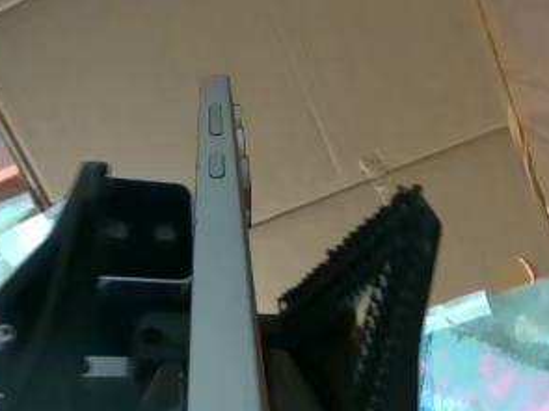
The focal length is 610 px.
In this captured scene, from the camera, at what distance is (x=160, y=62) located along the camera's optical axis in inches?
28.58

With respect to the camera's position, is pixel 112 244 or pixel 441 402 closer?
pixel 112 244

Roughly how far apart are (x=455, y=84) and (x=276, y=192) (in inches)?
9.96

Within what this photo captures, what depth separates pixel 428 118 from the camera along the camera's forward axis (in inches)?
29.96

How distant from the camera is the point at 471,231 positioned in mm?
814

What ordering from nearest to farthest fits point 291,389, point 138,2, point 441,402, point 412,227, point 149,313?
point 291,389 < point 412,227 < point 149,313 < point 138,2 < point 441,402

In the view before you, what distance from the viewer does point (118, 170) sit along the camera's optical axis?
2.532ft

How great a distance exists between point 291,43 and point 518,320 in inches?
19.45

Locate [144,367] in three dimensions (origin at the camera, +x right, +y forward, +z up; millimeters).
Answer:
(-38, 173, -47)

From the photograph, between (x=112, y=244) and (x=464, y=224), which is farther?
(x=464, y=224)

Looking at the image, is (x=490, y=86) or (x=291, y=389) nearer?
(x=291, y=389)

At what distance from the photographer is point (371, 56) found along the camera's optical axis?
2.403 ft

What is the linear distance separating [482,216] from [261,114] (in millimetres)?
313

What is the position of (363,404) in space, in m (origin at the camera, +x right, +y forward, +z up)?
(0.020, 0.147, -0.047)

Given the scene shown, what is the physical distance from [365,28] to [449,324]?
426 millimetres

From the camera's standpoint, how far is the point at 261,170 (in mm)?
779

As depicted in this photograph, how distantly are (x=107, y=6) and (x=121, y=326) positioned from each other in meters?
0.607

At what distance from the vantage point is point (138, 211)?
0.715ft

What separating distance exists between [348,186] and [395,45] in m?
0.182

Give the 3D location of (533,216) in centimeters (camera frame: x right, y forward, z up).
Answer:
(32.5, 80.9, -1.3)

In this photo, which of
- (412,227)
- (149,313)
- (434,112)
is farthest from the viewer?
(434,112)

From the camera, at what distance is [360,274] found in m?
0.157

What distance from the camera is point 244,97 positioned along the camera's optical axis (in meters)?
0.745
